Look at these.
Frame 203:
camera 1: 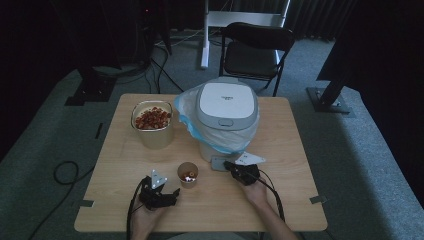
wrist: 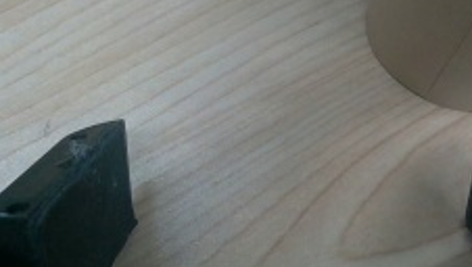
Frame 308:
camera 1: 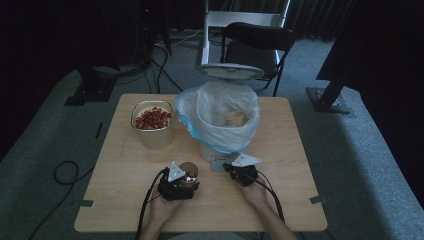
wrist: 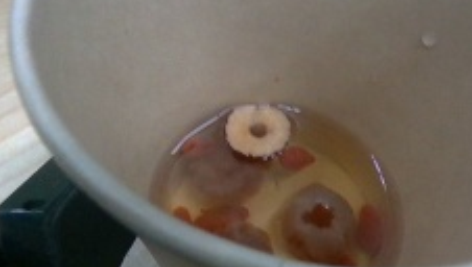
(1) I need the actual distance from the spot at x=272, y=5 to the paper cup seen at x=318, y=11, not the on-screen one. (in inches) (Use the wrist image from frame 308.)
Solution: The spot at x=272, y=5 and the paper cup seen at x=318, y=11 are 0.4 in apart.
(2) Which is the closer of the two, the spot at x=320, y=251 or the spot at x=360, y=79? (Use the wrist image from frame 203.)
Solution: Between the spot at x=360, y=79 and the spot at x=320, y=251, the nearer to the camera turns out to be the spot at x=320, y=251.
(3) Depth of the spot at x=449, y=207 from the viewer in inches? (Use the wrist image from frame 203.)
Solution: The range from the camera to the spot at x=449, y=207 is 4.0 in.
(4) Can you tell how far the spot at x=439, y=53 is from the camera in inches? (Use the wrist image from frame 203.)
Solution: The camera is separated from the spot at x=439, y=53 by 3.9 in.
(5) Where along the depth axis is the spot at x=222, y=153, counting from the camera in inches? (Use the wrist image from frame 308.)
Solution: The depth of the spot at x=222, y=153 is 4.2 in.
